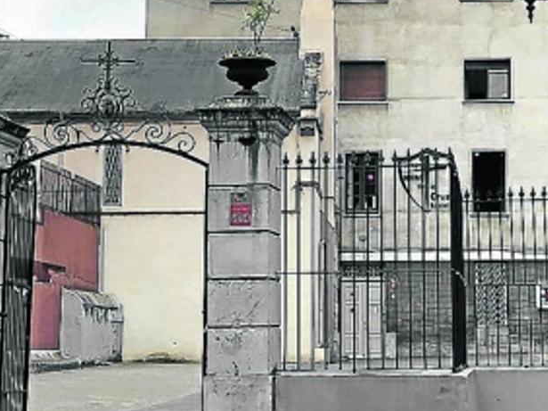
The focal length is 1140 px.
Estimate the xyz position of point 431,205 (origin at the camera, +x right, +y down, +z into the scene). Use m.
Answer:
(2.33, 0.00, 16.91)

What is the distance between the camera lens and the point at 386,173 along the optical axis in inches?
1235

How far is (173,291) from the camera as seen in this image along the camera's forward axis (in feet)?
113

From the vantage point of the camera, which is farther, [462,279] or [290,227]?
[290,227]

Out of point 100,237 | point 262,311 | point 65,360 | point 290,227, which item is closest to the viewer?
point 262,311

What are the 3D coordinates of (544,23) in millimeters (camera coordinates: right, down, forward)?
(8950, -6014, 37953)

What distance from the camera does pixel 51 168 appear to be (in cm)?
3041

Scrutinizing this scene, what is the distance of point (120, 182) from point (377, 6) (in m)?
10.7

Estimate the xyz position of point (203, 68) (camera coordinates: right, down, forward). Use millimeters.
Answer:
(-2301, -4485, 37106)

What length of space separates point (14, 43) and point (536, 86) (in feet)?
59.4

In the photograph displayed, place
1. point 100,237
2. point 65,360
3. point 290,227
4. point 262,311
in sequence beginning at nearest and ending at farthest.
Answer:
1. point 262,311
2. point 290,227
3. point 65,360
4. point 100,237

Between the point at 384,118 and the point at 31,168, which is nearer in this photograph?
the point at 31,168

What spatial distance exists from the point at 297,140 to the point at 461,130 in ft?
27.3

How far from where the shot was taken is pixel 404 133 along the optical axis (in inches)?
1494

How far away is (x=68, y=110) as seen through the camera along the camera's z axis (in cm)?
3472

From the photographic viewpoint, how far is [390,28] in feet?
126

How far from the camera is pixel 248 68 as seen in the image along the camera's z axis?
1169 centimetres

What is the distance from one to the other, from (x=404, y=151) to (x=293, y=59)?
4759 millimetres

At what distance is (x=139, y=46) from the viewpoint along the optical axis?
3870 centimetres

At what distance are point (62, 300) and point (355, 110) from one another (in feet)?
43.0

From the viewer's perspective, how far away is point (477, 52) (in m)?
38.0

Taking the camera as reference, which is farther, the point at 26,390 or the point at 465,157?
the point at 465,157

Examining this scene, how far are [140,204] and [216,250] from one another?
78.1 ft
